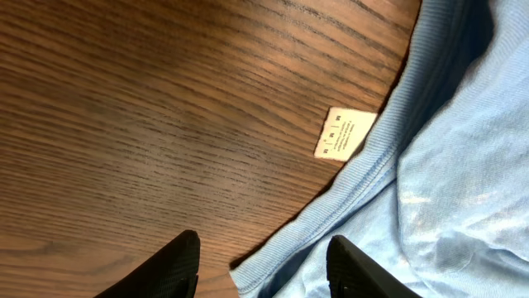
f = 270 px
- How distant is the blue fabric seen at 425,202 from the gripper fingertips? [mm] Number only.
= 110
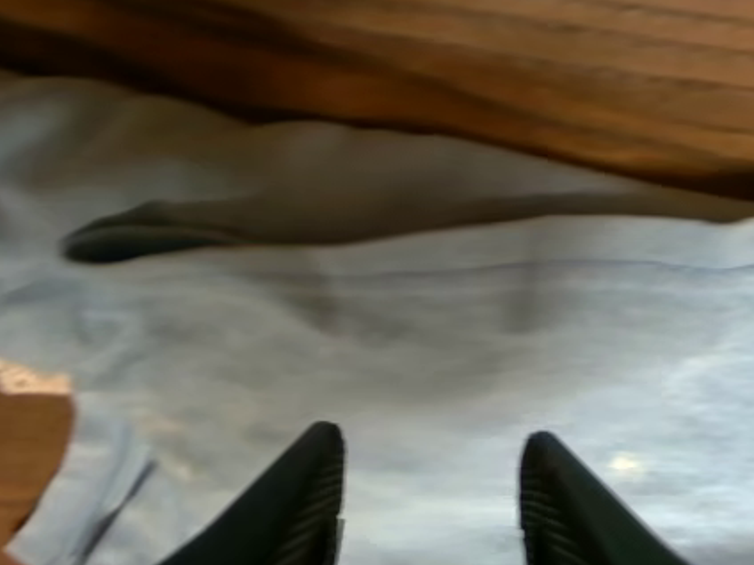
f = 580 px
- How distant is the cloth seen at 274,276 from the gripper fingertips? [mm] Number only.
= 40
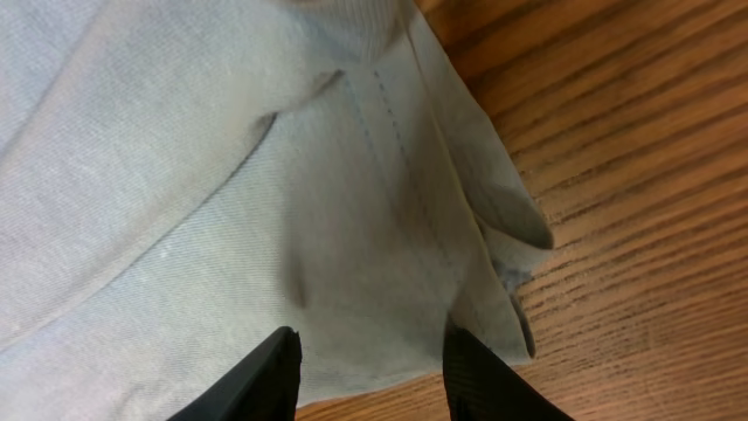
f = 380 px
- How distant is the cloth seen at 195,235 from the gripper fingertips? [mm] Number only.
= 58
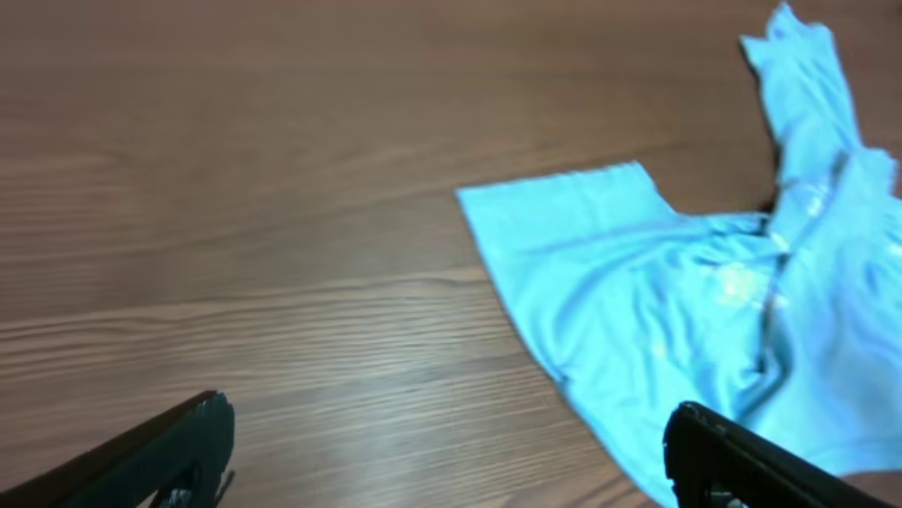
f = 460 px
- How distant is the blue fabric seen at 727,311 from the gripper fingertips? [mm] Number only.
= 399
